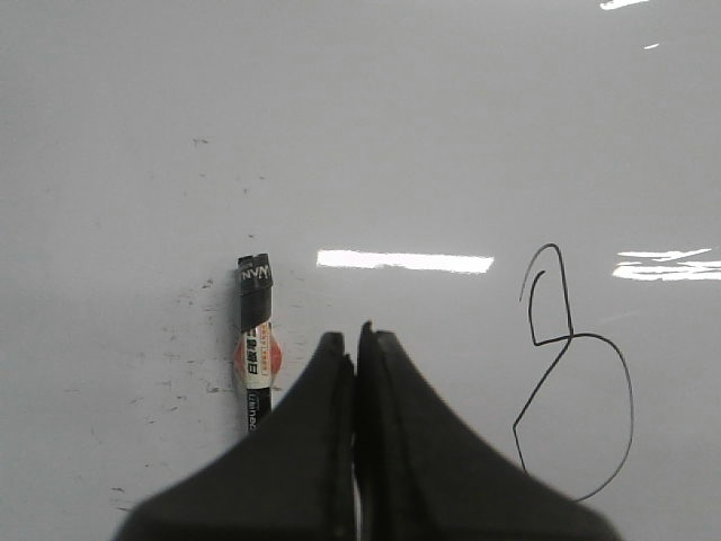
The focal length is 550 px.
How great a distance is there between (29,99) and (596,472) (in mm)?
452

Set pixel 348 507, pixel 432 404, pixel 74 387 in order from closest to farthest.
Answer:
pixel 348 507, pixel 432 404, pixel 74 387

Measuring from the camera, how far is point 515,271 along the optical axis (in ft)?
1.281

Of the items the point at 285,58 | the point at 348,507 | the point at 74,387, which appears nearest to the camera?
the point at 348,507

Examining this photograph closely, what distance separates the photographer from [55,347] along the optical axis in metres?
0.346

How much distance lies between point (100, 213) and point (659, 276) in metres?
0.388

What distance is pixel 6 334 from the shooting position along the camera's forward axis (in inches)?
13.49

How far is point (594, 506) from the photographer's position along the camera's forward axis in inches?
15.35

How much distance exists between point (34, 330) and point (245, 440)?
33.1 cm

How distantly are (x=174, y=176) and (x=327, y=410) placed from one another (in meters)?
0.310

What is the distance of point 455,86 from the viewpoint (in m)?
0.393

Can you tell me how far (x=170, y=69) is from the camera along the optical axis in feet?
1.197

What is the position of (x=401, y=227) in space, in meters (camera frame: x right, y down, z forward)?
(0.028, -0.013, 0.381)

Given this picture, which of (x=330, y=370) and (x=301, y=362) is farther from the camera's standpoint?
(x=301, y=362)

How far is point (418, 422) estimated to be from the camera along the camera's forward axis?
3.11 inches

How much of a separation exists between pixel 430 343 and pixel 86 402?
224 millimetres

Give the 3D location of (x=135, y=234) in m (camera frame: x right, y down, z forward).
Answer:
(-0.145, -0.007, 0.356)

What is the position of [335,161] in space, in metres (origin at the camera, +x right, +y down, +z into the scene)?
(-0.018, -0.057, 0.377)

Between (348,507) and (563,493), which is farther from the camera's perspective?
(563,493)

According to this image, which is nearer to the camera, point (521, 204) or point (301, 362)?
point (301, 362)

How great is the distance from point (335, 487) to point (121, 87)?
0.358m

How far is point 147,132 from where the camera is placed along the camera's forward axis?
360 mm

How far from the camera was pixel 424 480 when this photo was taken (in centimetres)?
6.4
